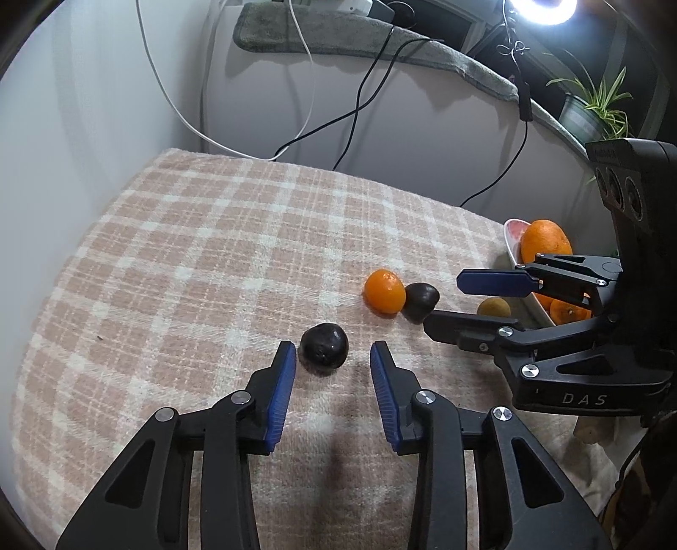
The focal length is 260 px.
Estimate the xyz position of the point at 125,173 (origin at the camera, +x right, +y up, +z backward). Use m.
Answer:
(-0.208, 0.108, -0.182)

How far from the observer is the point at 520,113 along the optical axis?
265mm

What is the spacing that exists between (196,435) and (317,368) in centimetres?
7.1

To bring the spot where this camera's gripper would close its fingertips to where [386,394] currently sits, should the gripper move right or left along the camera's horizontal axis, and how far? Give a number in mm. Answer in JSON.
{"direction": "right", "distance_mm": 18}

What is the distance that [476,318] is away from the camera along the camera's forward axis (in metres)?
0.114

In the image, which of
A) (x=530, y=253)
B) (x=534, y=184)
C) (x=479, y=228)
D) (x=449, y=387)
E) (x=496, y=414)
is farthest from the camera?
(x=534, y=184)

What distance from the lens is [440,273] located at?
7.98 inches

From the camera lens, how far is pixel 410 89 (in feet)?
0.956

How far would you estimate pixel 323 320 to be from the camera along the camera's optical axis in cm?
15.2

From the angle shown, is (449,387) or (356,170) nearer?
(449,387)

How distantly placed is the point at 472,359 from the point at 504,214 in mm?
450

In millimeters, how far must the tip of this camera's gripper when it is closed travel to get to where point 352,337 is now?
23

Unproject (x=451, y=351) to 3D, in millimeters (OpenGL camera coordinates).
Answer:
(79, -47, -158)

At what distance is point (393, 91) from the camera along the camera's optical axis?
0.298 m

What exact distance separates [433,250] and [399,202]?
0.213 ft

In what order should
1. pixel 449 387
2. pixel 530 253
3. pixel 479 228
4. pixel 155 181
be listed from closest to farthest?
pixel 449 387
pixel 155 181
pixel 530 253
pixel 479 228

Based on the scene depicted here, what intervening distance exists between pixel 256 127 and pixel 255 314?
0.337 metres

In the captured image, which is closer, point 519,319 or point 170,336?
point 170,336

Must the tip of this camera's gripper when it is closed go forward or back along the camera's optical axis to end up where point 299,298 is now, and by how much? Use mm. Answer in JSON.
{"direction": "forward", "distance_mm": 27}

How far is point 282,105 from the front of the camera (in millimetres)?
318

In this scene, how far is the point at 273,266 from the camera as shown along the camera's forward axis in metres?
0.167

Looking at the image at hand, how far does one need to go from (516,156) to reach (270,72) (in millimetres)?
439

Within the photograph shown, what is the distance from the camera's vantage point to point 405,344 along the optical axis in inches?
6.11

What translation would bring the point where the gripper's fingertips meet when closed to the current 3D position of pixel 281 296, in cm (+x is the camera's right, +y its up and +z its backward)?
(-3.1, 2.6, -2.4)

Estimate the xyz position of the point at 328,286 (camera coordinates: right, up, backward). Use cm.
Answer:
(-0.4, -0.3, -16.8)

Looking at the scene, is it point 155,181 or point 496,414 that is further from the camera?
point 155,181

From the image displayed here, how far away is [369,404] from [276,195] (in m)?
0.178
